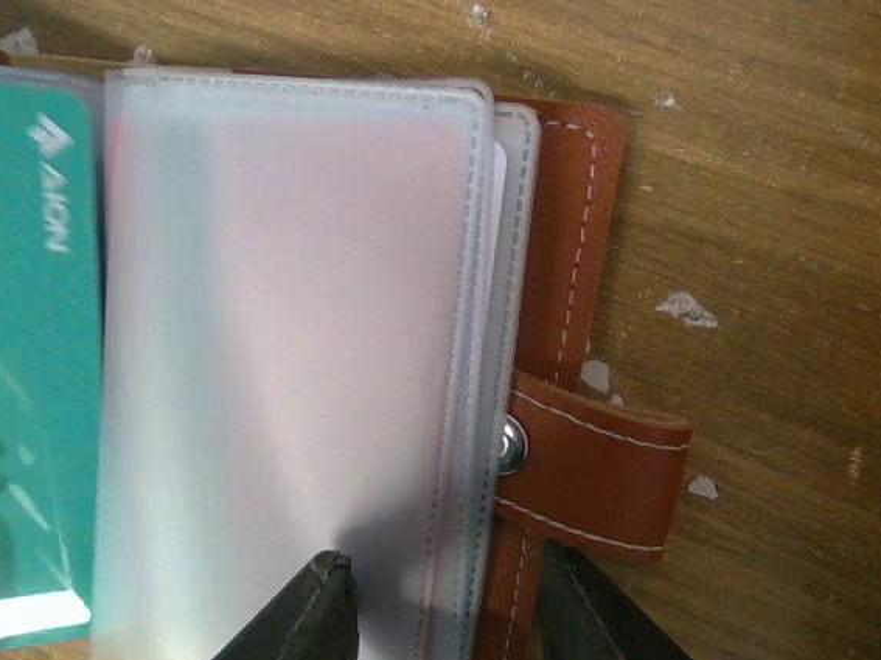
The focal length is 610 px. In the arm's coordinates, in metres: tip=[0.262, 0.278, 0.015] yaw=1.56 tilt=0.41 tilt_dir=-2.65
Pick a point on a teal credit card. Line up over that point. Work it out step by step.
Teal credit card: at (25, 340)
Going straight down, the gripper lands at: (449, 584)
Error right in the image ≈ -0.059 m
Error up in the image ≈ 0.038 m
Image right, in the arm's axes = (cos(yaw), sin(yaw)) = (cos(1.56), sin(1.56)) = (0.011, 1.000)
Image up, in the arm's axes = (-sin(yaw), cos(yaw)) = (-1.000, 0.011)
Move = error right · image right + error up · image up = -0.059 · (0.011, 1.000) + 0.038 · (-1.000, 0.011) = (-0.039, -0.059) m
Target = tip + move = (0.262, 0.278) + (-0.039, -0.059) = (0.223, 0.219) m
Distance to move = √((-0.039)² + (-0.059)²) = 0.071 m
Lined up to begin with (within 0.02 m)? 0.071 ≥ 0.02, so no
